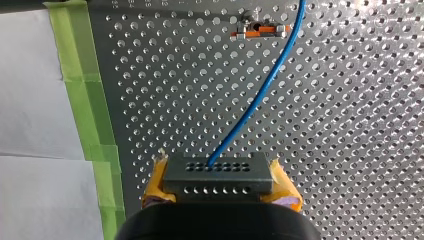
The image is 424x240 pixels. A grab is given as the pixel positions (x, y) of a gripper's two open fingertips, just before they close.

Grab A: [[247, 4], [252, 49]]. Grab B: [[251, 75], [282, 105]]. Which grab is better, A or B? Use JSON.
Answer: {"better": "A", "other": "misses"}

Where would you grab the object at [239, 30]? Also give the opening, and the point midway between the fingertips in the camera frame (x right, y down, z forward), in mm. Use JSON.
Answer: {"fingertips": [[254, 5], [255, 47]], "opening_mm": 31, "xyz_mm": [32, -78, 233]}

